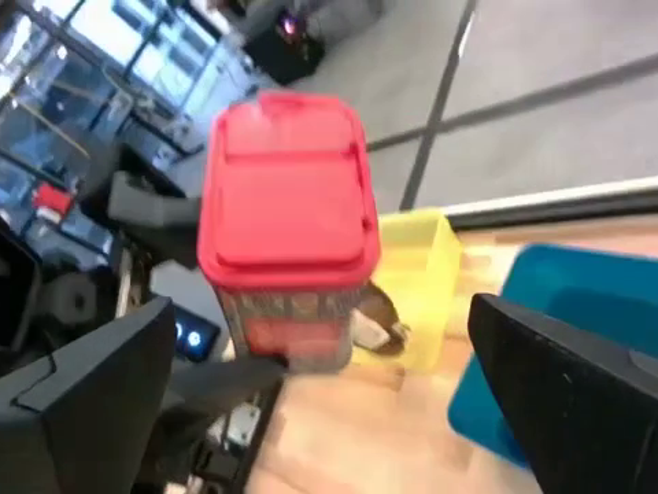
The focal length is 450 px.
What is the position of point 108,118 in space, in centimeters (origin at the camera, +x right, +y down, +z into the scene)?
(-212.1, -123.6, 413.7)

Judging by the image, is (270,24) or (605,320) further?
(270,24)

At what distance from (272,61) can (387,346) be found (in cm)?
340.9

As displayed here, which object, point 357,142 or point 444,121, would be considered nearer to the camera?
point 357,142

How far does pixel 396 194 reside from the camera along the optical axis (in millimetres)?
2076

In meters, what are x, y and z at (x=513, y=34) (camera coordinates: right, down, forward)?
(0.832, -0.962, 2.089)

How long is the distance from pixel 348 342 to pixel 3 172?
182.29 inches

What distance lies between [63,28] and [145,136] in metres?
1.184

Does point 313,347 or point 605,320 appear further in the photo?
point 605,320

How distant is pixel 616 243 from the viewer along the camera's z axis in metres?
0.444

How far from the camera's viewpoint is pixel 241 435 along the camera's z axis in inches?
24.49

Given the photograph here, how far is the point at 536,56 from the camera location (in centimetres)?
191.3

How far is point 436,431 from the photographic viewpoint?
468 millimetres

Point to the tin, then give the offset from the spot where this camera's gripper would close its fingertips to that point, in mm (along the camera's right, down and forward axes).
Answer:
(288, 235), offset (-12, -21, 5)

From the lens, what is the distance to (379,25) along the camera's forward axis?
313.1 cm

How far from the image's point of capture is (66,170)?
155.14 inches

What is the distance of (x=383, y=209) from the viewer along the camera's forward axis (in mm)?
2093

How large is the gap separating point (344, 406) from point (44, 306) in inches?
17.50
